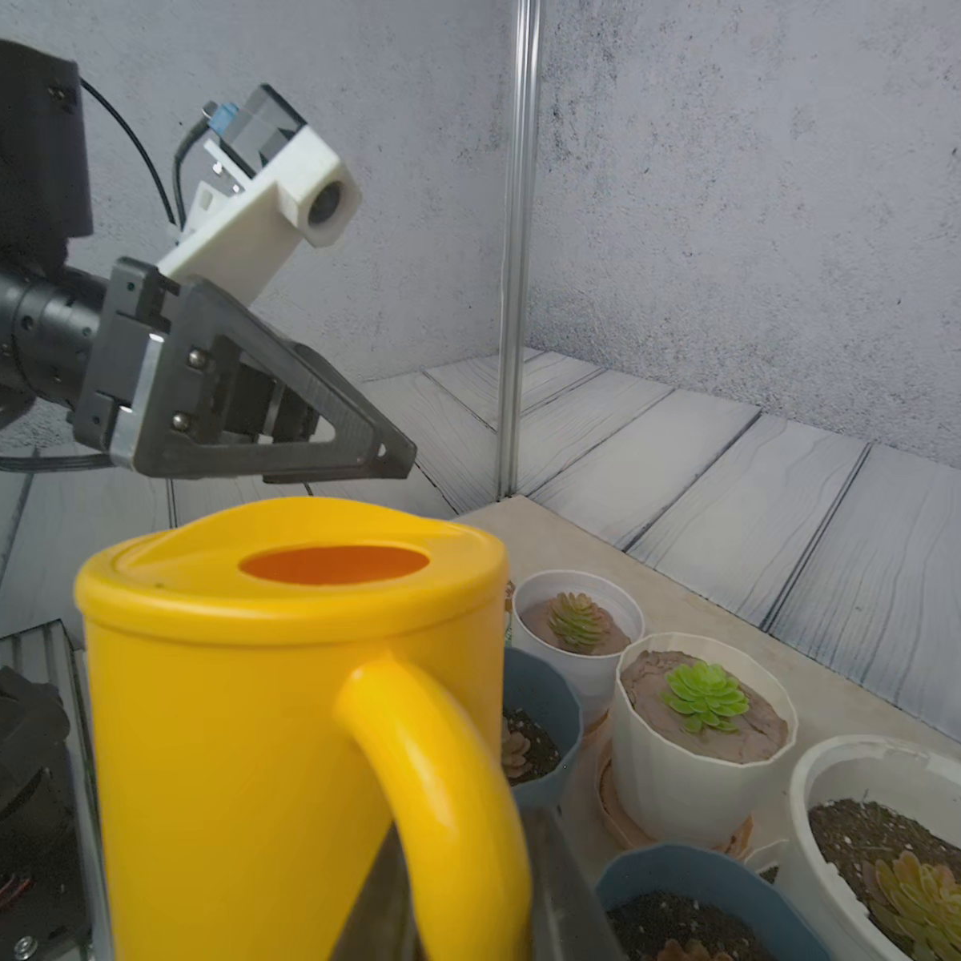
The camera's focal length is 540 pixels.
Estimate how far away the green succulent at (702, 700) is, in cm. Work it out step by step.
Real size ≈ 4.7 cm
Edge pixels: (684, 716), (733, 676)
Size in the image = √((733 - 684)² + (716 - 676)²) = 63 px
Distance = focal length × real size / size in the image = 540 × 4.7 / 63 = 40.3 cm
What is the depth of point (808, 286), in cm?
59.3
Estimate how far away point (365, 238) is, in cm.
72.7
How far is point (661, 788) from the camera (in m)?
0.404
